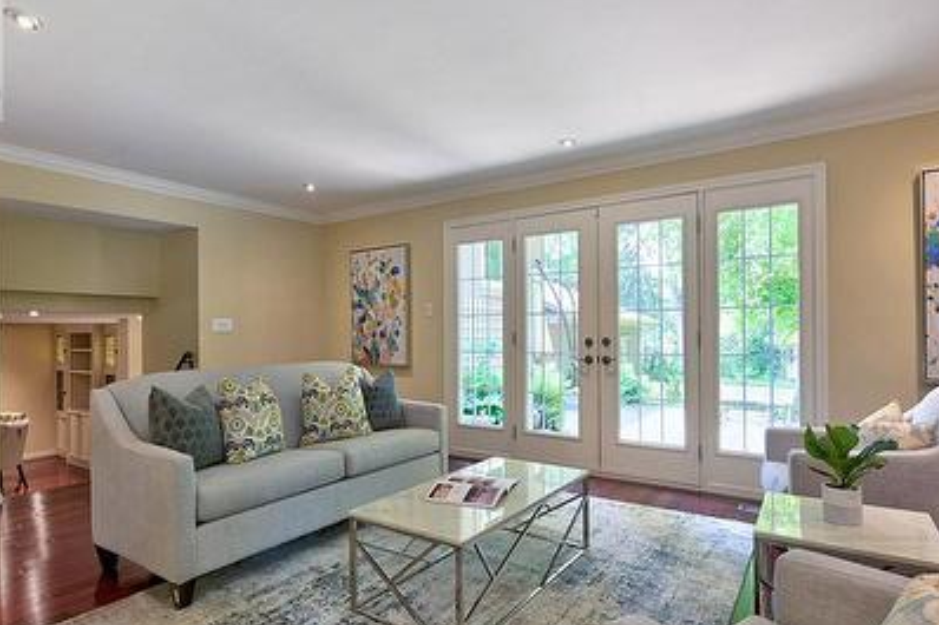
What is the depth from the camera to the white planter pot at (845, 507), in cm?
180.3
